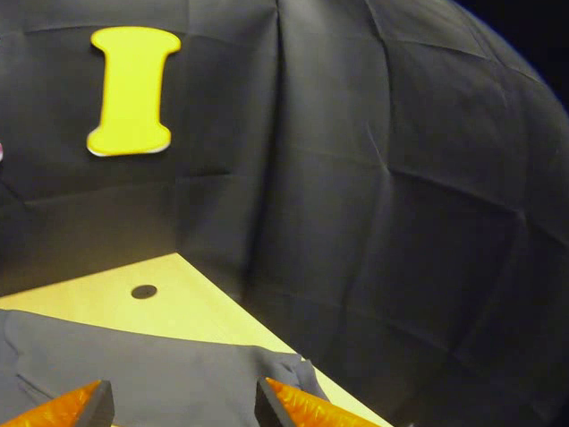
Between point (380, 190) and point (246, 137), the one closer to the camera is point (380, 190).
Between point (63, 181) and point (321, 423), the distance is 571 millimeters.
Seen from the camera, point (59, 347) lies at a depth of 290 millimeters.
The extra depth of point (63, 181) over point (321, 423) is 336 millimeters.
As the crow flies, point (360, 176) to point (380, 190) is 58 millimeters.
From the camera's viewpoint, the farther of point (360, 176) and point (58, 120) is point (360, 176).
